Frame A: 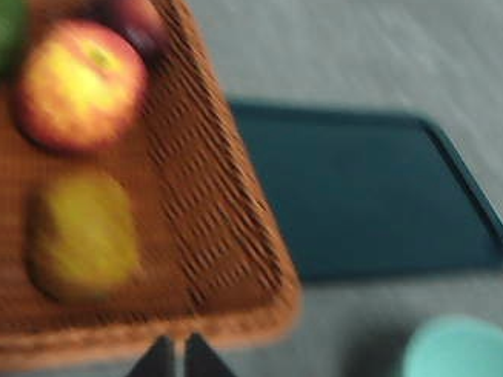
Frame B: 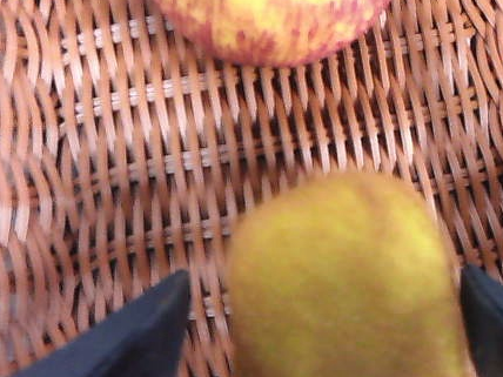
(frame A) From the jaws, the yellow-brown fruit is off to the left as seen in the photo.
